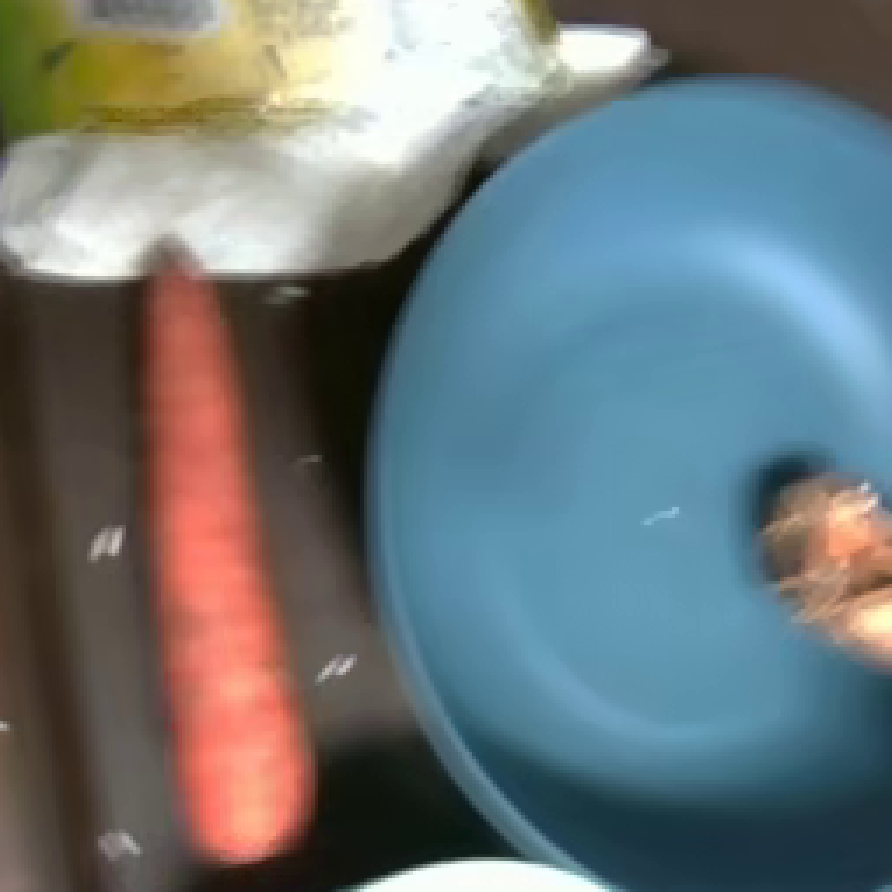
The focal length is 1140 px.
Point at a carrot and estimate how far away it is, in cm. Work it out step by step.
Location: (232, 708)
Opposite edges: (150, 283), (260, 860)
Size in the image = √((260 - 150)² + (860 - 283)²) = 587 px
True size ≈ 12.9 cm
Distance = focal length × true size / size in the image = 1140 × 12.9 / 587 = 25.1 cm
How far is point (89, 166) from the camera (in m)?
0.237
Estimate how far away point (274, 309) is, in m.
0.270
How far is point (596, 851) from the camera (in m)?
0.271
